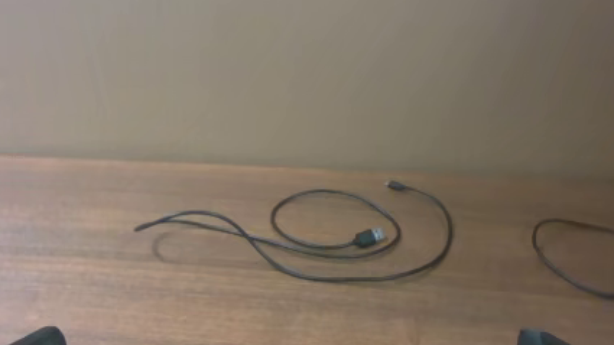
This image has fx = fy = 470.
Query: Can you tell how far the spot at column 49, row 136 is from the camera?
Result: 65.1 centimetres
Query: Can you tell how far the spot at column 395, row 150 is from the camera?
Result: 63.1 centimetres
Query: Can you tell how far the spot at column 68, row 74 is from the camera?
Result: 61.2 centimetres
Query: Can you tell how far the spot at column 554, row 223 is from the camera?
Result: 51.4 centimetres
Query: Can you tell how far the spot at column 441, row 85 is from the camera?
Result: 59.1 centimetres
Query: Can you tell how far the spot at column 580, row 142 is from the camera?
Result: 61.1 centimetres
